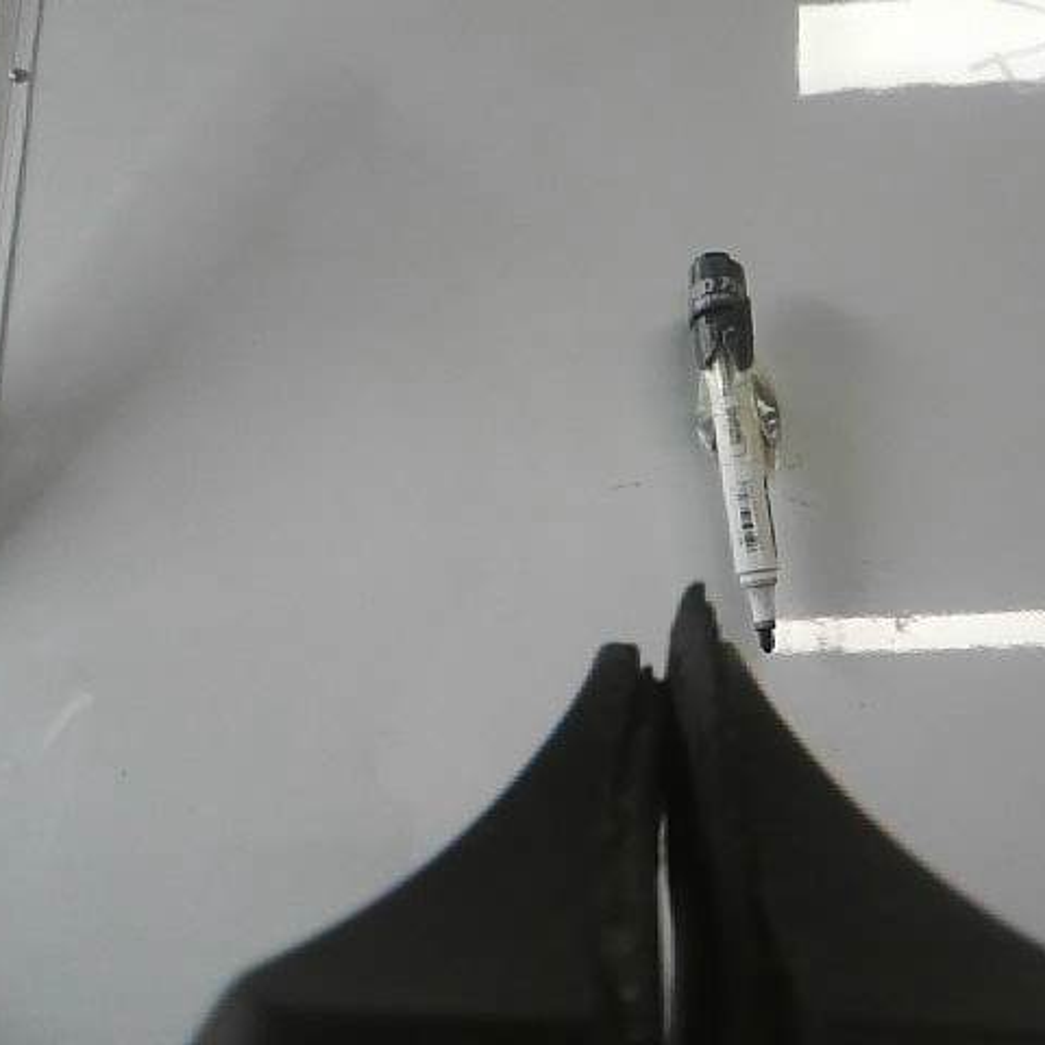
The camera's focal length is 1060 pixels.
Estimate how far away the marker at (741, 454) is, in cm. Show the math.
Actual size ≈ 13.2 cm
Edges: (722, 254), (761, 646)
Apparent size = √((761 - 722)² + (646 - 254)²) = 394 px
Depth = focal length × actual size / apparent size = 1060 × 13.2 / 394 = 35.5 cm
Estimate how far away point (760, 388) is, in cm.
36.1
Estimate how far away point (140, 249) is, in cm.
40.4
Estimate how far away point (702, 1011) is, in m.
0.082
